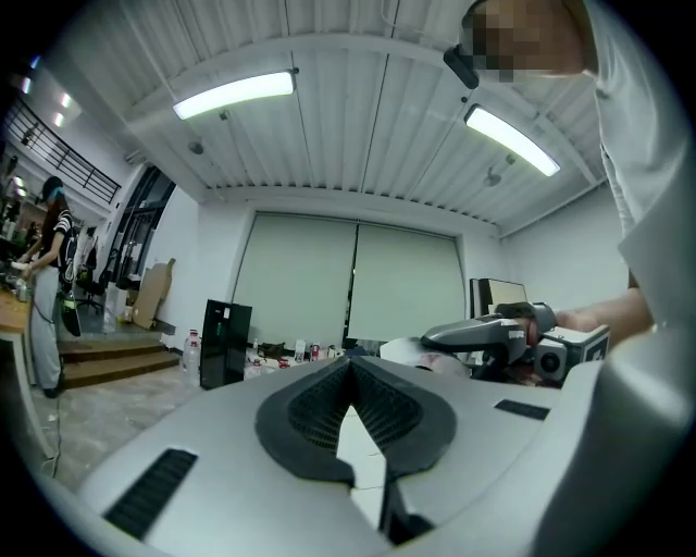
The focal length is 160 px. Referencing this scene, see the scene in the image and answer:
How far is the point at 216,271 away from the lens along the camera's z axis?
216.9 cm

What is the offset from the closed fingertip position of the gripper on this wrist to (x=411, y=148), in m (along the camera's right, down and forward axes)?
(0.699, -1.516, 1.409)

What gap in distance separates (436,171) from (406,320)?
2.101m

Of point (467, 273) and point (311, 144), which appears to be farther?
point (467, 273)

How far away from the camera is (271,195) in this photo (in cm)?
238.7

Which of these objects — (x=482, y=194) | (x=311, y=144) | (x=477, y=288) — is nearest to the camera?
(x=311, y=144)

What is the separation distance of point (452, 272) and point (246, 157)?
3.627m

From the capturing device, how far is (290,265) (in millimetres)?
2438

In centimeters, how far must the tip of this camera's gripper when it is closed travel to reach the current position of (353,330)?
227.1

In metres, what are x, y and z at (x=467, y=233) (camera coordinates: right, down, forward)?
(2.090, -0.782, 2.507)

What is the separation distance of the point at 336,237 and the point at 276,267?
1.047 meters

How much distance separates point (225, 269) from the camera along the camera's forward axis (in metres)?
2.186

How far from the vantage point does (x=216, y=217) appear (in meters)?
2.354

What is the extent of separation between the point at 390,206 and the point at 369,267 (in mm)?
1036

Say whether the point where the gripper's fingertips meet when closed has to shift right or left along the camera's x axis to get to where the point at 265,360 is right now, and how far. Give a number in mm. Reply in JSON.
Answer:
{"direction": "left", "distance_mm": 1071}

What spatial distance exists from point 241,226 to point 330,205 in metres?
1.477

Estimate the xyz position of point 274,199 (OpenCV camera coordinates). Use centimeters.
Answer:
(-121.0, -126.6, 240.0)

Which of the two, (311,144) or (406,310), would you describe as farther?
(406,310)

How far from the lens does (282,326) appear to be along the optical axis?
223.8 centimetres

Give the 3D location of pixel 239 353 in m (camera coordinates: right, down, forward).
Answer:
(-1.312, 0.910, 1.665)

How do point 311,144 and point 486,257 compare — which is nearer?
point 311,144

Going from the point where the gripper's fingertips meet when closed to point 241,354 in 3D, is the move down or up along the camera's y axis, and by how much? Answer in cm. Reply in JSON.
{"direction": "down", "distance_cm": 89.5}

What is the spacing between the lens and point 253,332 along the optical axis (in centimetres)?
217.5

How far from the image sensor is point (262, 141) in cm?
154.2

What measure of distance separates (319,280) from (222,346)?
151.9cm

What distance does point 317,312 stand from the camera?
2.323 meters

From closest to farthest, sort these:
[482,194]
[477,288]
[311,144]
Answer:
[311,144]
[482,194]
[477,288]
